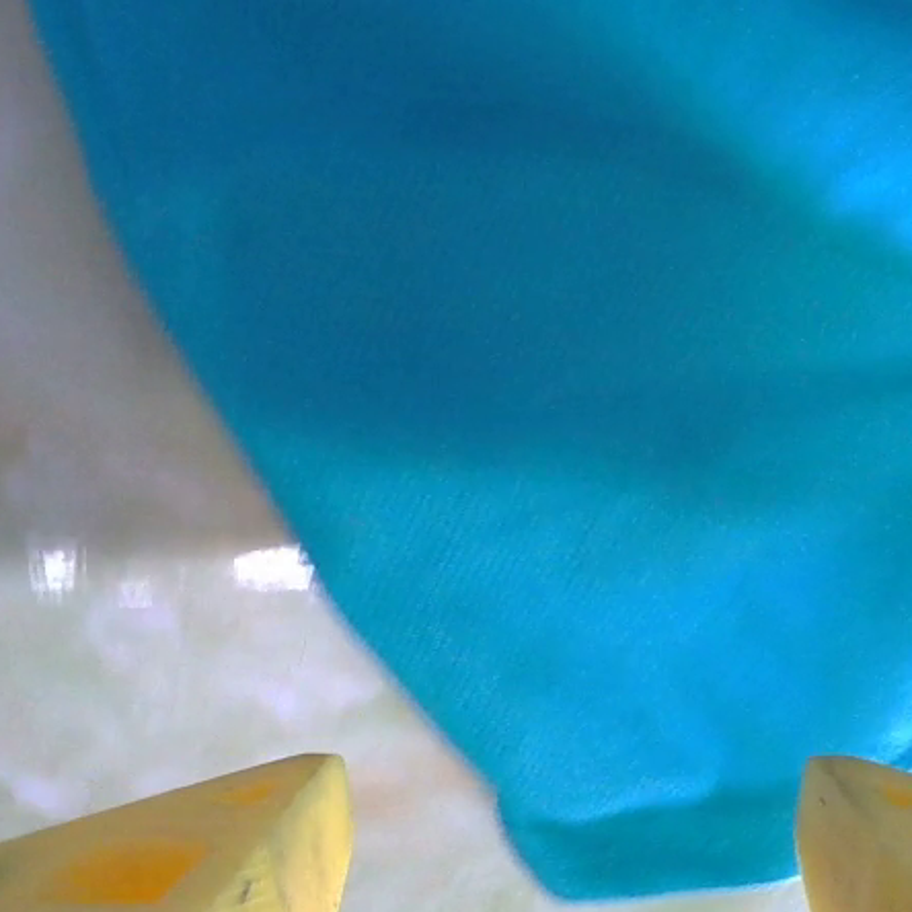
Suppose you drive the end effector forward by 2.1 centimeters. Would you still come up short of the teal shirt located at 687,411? yes
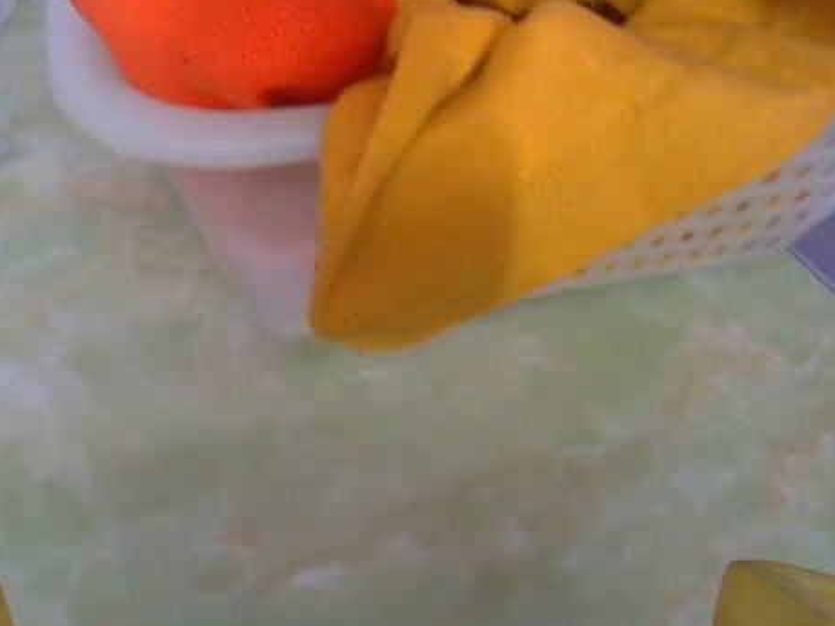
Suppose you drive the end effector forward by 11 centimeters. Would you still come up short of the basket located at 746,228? yes
